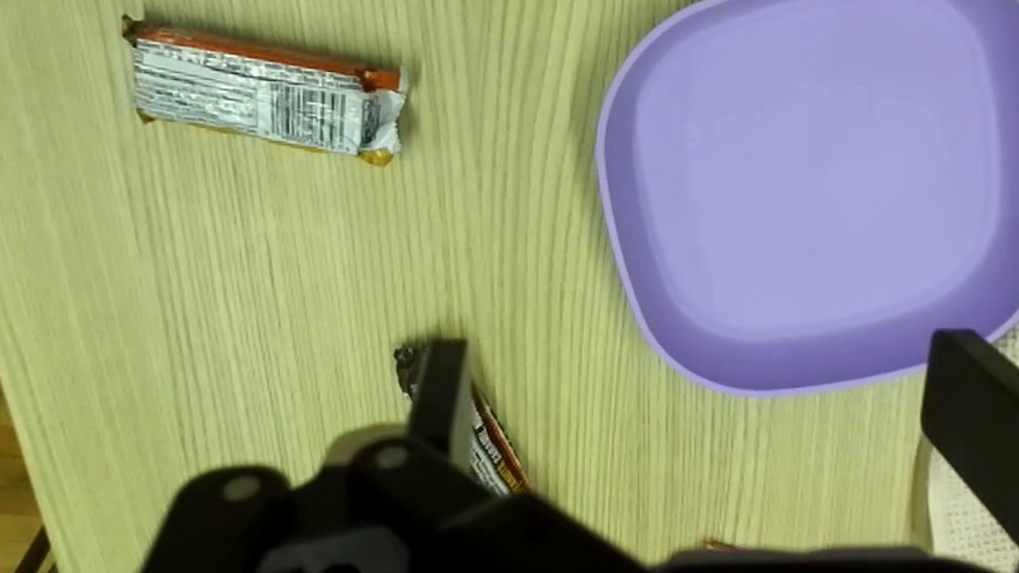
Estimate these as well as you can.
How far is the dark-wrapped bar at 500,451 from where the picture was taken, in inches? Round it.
~17 inches.

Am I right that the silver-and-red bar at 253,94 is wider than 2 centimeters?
Yes.

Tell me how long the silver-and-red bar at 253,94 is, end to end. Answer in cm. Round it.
~11 centimeters.

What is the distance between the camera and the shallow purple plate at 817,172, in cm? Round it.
~38 centimeters.

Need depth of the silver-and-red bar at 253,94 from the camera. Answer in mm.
~357 millimeters.

